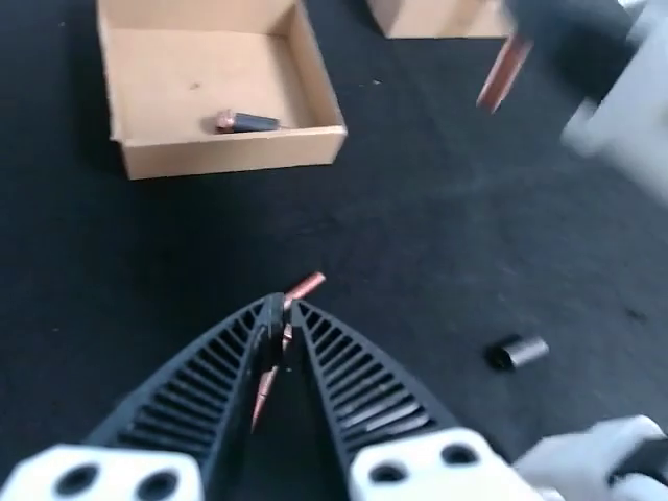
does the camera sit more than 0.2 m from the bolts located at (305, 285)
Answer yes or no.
Yes
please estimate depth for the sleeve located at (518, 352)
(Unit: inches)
It's 13.2 in away.
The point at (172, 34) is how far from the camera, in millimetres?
Roughly 403 mm.
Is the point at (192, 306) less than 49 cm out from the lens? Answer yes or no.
Yes
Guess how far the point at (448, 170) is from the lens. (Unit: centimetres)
I'd say 41.1 cm.
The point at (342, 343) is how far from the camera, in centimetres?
It's roughly 11.0 cm from the lens.
